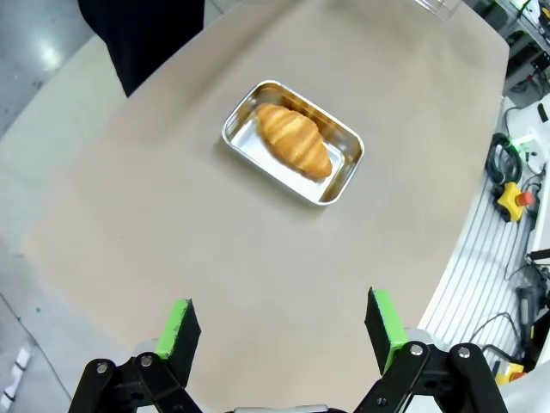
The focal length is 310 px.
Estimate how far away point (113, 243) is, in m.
0.404
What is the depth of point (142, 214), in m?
0.419
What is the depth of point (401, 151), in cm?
51.4
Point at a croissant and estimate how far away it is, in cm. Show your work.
Location: (293, 138)
Opposite edges: (257, 116), (330, 161)
Apparent span = sqrt((330 - 257)^2 + (161 - 116)^2) = 86 px
Physical span: about 12.8 cm
Depth = focal length * physical span / apparent span = 310 * 12.8 / 86 = 46.1 cm
